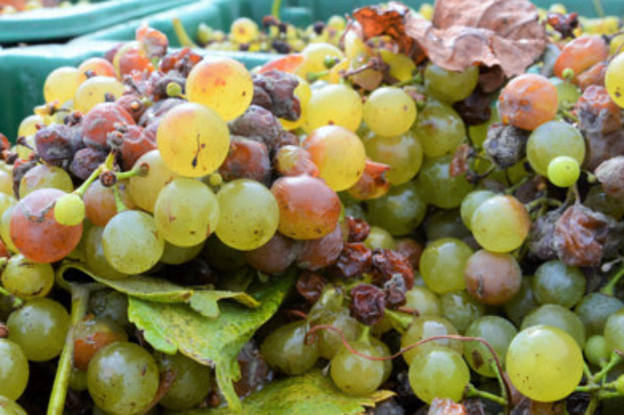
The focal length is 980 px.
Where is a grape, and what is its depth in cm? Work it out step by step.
Pixel: (545, 363)
Endpoints: (513, 340), (576, 387)
Apparent span = √((576 − 513)² + (387 − 340)²) = 79 px
Physical span ≈ 1.8 cm
Depth = focal length × physical span ÷ apparent span = 980 × 1.8 ÷ 79 = 22.3 cm
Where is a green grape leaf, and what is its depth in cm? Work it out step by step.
Pixel: (169, 292)
Endpoints: (63, 267), (257, 305)
Apparent span = √((257 − 63)² + (305 − 267)²) = 198 px
Physical span ≈ 4.3 cm
Depth = focal length × physical span ÷ apparent span = 980 × 4.3 ÷ 198 = 21.3 cm
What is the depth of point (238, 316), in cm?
21.9
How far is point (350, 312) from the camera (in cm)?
23.2
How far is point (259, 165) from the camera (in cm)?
22.3
